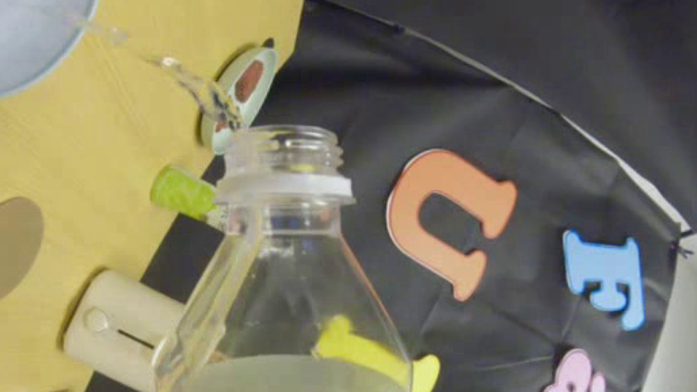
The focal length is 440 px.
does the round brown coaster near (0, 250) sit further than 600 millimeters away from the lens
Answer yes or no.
No.
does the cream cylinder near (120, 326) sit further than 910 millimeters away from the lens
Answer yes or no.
No.
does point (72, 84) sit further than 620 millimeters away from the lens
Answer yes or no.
No.
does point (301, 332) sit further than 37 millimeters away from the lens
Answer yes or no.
Yes.
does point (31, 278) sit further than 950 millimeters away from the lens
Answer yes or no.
No.
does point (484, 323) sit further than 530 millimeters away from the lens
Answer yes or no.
Yes.
